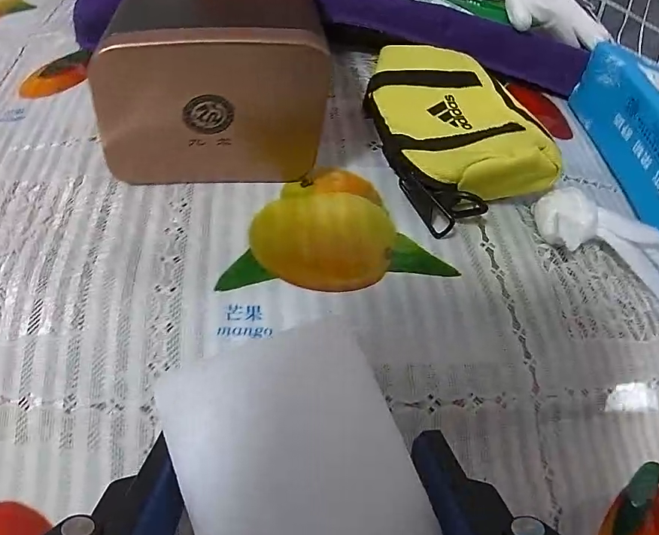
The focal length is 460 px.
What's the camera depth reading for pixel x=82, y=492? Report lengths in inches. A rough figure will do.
4 in.
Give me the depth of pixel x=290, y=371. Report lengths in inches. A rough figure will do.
4 in.
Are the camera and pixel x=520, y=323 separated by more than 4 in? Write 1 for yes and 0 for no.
1
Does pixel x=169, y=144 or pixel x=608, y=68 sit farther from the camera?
Pixel x=608, y=68.
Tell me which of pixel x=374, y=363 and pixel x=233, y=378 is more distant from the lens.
Pixel x=374, y=363.
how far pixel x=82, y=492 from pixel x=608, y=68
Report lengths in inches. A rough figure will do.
13 in.
